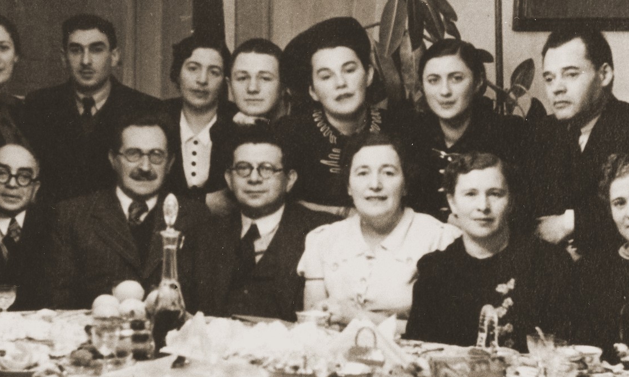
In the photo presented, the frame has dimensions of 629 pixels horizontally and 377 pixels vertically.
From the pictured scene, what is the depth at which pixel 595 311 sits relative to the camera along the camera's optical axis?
3699mm

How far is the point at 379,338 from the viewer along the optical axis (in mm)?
2611

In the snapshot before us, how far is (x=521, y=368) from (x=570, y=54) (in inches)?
54.7

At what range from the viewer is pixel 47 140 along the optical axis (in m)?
4.37

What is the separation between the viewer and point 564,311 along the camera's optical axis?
12.3 ft

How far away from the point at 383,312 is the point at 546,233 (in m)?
0.68

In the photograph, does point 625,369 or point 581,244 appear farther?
point 581,244

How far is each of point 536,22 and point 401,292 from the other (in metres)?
1.13

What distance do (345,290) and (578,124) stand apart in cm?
108

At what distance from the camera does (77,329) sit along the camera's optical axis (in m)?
3.07

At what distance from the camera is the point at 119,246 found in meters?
4.16

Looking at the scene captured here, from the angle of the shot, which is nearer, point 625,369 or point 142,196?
point 625,369

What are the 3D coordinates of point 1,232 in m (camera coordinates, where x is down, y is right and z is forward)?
(0.19, -1.35, 4.32)

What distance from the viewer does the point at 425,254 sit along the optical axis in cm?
392

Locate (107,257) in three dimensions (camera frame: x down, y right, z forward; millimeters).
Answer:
(285, -852, 4158)

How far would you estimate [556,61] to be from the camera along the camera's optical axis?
3.80 m

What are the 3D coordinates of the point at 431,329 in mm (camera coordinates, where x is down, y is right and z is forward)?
(528, 438, 3865)

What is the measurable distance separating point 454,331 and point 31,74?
2.09 meters

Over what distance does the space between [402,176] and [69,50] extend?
5.12ft

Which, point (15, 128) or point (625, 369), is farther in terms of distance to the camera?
point (15, 128)

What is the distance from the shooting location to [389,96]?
405 centimetres
